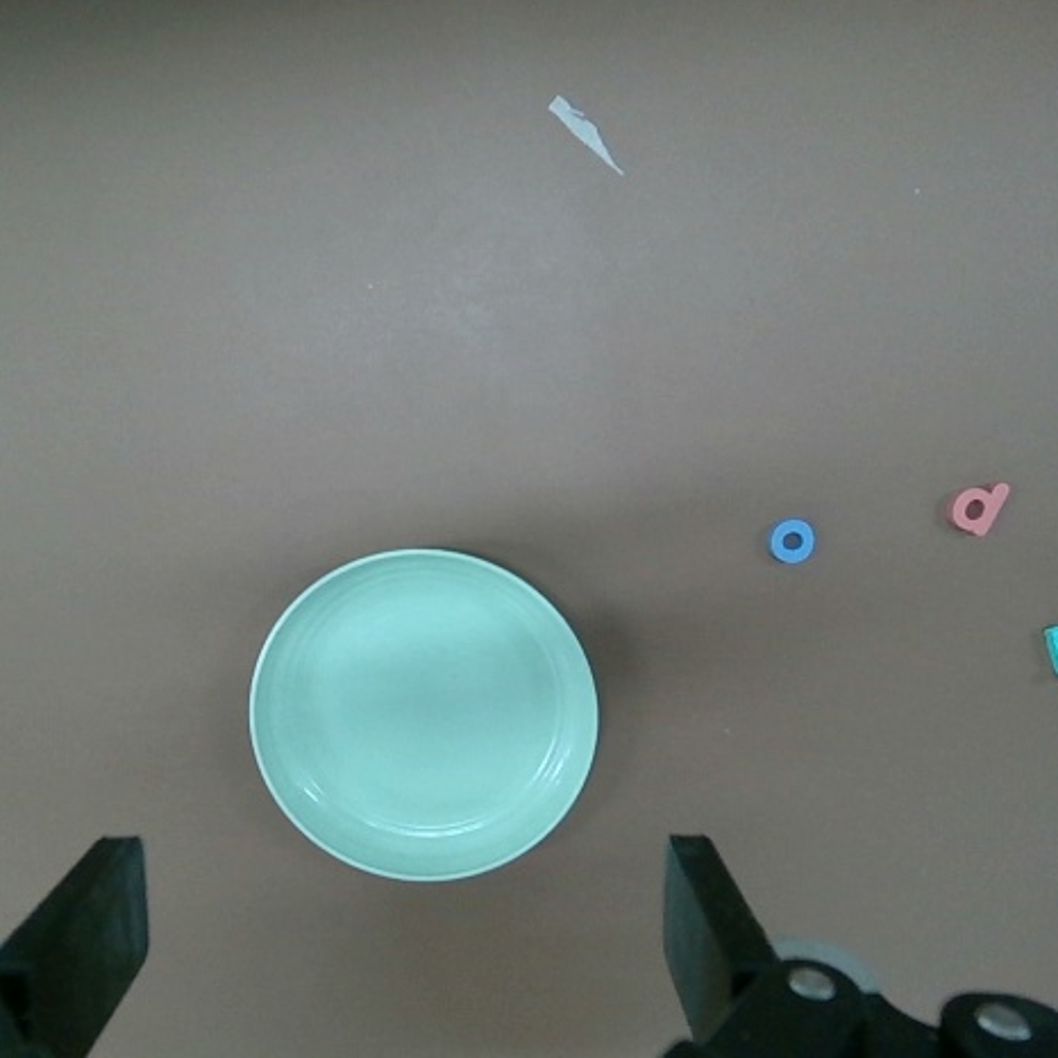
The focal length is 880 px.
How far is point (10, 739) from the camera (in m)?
0.54
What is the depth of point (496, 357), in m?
0.49
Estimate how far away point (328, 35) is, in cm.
47.2
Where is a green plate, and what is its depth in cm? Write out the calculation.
Location: (423, 695)
Opposite edges: (250, 715), (595, 715)
Size in the image = 595 - 250 = 345 px
Actual size ~ 19.6 cm
Depth = focal length * actual size / size in the image = 880 * 19.6 / 345 = 50.0 cm
